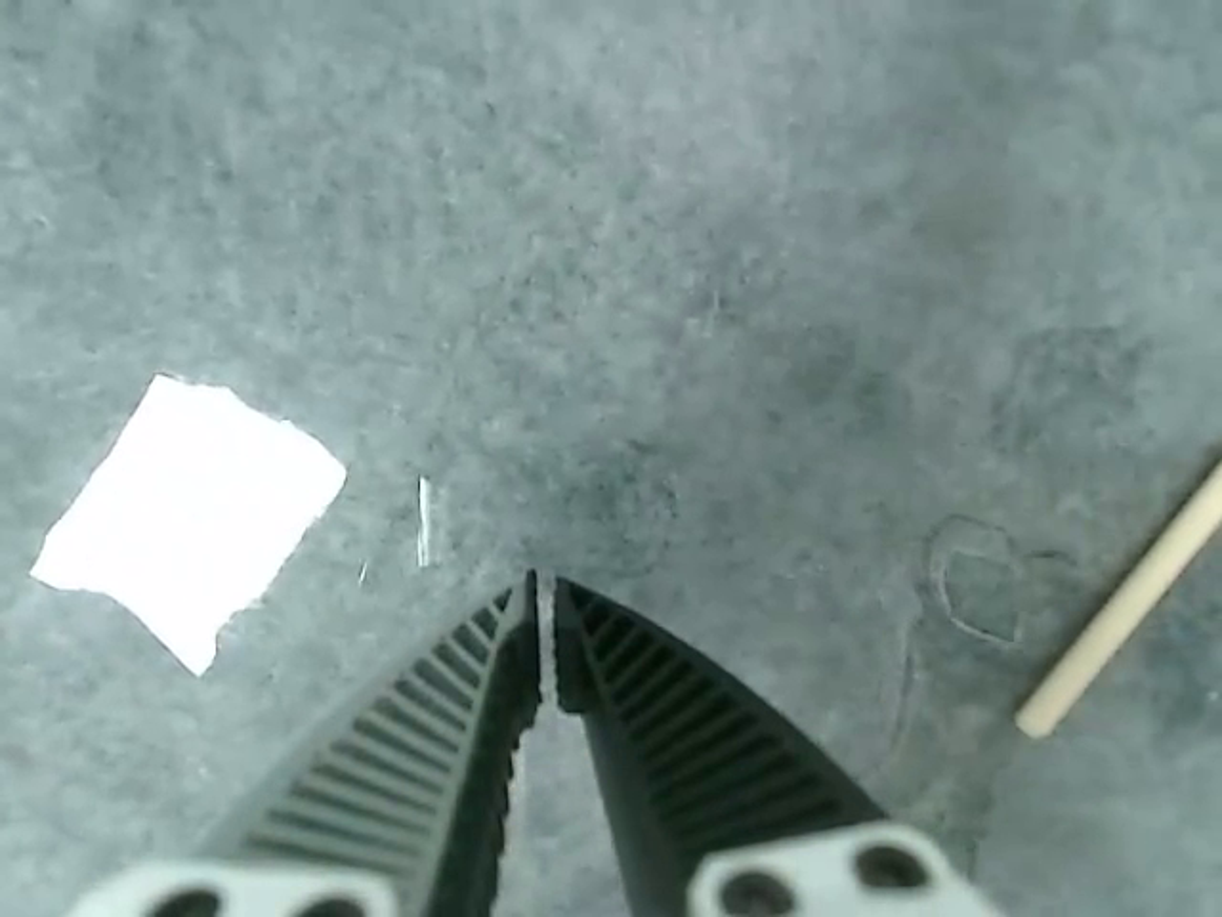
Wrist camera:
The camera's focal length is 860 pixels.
Prompt: How wide does the small pale scrap at [210, 488] measure (cm)?
Response: Around 3.1 cm, I'd say.

